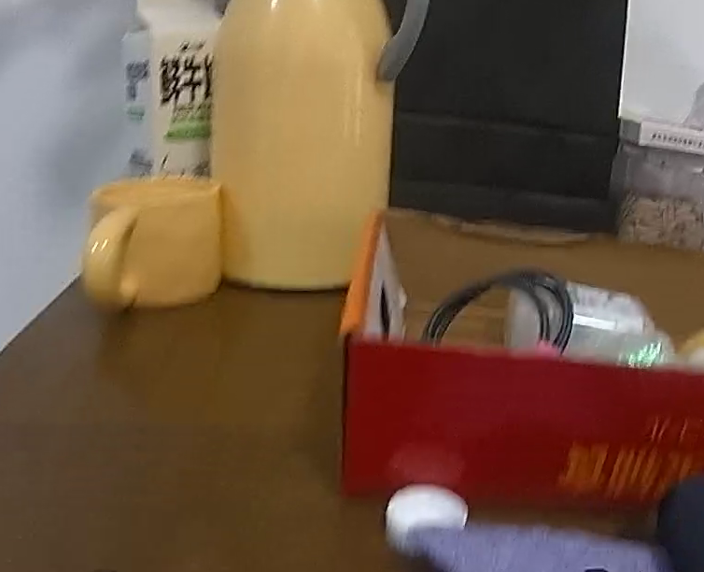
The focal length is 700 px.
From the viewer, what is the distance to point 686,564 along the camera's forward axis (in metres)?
0.19

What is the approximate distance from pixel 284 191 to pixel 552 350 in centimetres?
23.7

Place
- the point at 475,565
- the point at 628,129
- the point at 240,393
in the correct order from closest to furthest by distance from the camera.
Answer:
the point at 475,565 < the point at 240,393 < the point at 628,129

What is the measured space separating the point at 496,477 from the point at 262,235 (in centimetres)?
29.7

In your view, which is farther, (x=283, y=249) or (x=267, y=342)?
(x=283, y=249)

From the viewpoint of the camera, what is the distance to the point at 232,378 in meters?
0.38

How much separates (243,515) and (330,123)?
1.016ft

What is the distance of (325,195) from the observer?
505 millimetres

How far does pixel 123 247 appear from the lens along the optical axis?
1.480 ft

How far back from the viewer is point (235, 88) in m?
0.49

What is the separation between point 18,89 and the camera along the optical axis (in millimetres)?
723

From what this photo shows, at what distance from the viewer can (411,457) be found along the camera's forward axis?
0.861 feet

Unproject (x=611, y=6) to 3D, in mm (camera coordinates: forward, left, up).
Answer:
(591, -239, 272)

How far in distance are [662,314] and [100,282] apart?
383 millimetres

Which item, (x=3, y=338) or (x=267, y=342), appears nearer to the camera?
(x=267, y=342)

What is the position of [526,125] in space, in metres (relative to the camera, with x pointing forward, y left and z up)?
(0.633, -0.162, 0.154)

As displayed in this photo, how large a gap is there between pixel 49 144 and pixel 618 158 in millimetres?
613

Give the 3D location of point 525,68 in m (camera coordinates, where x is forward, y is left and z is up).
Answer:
(0.620, -0.159, 0.207)

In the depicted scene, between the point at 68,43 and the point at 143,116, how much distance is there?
237 millimetres

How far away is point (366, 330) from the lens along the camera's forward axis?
0.935ft

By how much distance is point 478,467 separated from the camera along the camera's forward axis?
0.858 ft

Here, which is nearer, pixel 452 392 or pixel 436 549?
pixel 436 549

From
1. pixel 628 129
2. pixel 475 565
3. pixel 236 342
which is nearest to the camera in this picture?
pixel 475 565
